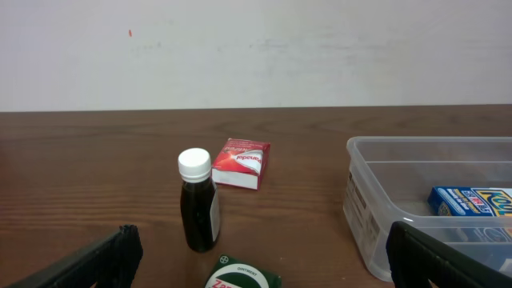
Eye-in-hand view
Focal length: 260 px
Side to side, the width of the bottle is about 4 centimeters.
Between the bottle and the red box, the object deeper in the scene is the red box.
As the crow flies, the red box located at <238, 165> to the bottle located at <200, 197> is 12 centimeters.
